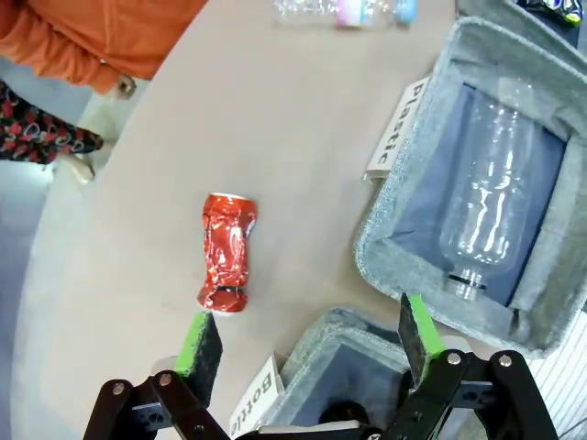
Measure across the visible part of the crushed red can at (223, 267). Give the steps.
Real span ≈ 11.9 cm
Edges: (219, 312), (231, 194)
Apparent span = √((231 - 219)² + (312 - 194)²) = 119 px
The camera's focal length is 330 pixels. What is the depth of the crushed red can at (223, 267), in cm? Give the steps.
Distance = focal length × real span / apparent span = 330 × 11.9 / 119 = 33.0 cm
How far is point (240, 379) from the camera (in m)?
0.363
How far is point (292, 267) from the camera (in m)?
0.361
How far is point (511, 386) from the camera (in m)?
0.074
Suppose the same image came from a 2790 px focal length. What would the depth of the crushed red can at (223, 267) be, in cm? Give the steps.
Distance = focal length × real span / apparent span = 2790 × 11.9 / 119 = 279.0 cm
